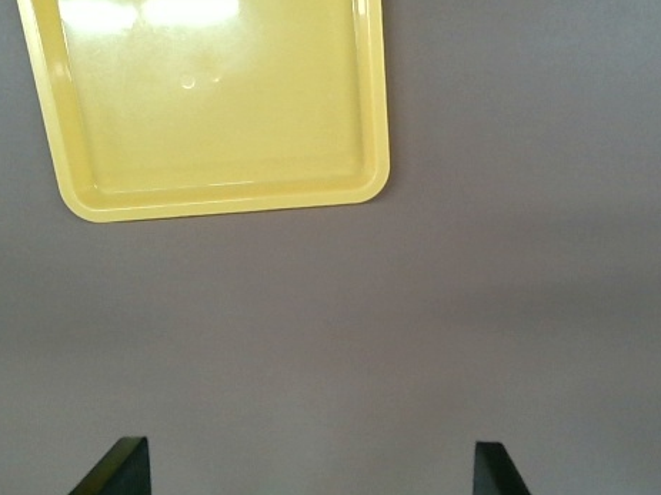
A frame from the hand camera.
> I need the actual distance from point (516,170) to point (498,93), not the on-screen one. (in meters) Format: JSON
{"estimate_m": 0.082}
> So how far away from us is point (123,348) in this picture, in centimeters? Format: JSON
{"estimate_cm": 64.4}
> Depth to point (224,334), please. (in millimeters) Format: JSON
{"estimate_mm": 635}
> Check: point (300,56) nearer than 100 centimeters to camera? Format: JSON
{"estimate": true}
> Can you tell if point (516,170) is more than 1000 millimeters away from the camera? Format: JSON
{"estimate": false}
